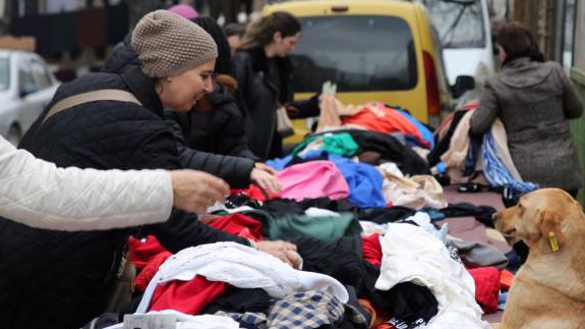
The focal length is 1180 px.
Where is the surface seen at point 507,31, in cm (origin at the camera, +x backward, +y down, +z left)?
(-796, -90, -145)

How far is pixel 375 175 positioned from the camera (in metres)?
6.83

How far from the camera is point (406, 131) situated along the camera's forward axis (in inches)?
343

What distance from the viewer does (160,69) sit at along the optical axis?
4195mm

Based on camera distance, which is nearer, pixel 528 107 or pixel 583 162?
pixel 528 107

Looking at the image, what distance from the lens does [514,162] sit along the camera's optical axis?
7877 millimetres

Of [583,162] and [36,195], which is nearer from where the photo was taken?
[36,195]

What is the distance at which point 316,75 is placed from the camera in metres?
10.5

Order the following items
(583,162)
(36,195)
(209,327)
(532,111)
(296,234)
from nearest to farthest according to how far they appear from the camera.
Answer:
1. (36,195)
2. (209,327)
3. (296,234)
4. (532,111)
5. (583,162)

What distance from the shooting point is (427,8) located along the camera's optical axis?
15984 millimetres

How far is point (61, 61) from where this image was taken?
82.6ft

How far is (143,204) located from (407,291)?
162cm

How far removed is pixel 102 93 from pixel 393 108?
532cm

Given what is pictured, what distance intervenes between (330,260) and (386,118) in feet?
13.8

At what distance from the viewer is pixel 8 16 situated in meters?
22.9

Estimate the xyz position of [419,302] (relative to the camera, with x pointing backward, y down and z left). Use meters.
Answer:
(-4.33, 0.51, -0.47)

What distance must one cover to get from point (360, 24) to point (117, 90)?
6569 mm

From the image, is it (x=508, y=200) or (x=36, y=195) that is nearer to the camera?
(x=36, y=195)

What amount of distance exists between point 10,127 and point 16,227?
488 inches

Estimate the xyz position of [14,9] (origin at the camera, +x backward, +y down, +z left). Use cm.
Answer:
(-2306, -301, 540)

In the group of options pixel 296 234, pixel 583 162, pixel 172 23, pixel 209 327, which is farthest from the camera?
pixel 583 162

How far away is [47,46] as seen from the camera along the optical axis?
78.1 ft

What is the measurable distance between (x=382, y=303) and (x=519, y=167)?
3.73 m
